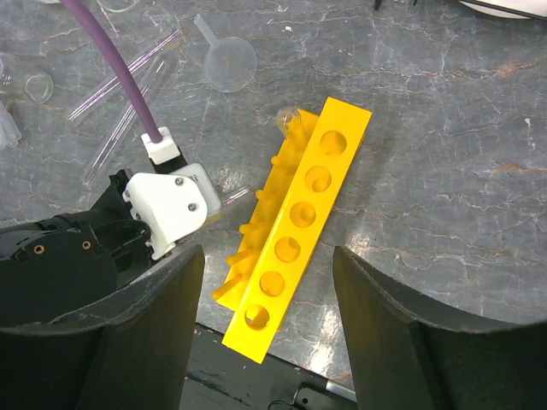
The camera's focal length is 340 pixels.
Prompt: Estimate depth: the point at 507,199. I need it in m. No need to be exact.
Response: Approximately 0.33m

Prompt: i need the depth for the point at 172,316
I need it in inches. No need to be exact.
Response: Approximately 4in

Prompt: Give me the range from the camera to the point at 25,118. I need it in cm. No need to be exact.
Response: Approximately 43cm

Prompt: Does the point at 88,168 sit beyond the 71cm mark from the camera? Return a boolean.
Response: False

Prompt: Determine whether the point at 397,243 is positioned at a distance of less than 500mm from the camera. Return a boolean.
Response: True

